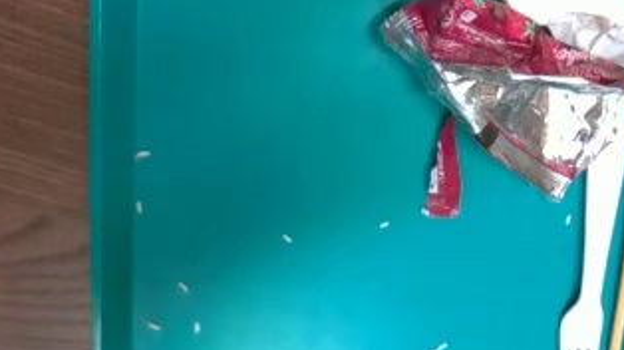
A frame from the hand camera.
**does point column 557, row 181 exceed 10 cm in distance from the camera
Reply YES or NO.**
YES

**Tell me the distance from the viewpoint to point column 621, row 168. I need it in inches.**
approx. 12.6 in

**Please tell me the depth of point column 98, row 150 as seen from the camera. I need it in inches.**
approx. 12.2 in

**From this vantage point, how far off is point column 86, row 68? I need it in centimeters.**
approx. 31.7 cm

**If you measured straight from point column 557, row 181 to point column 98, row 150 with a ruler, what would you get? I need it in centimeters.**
approx. 21.4 cm

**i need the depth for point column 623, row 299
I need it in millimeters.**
approx. 337 mm

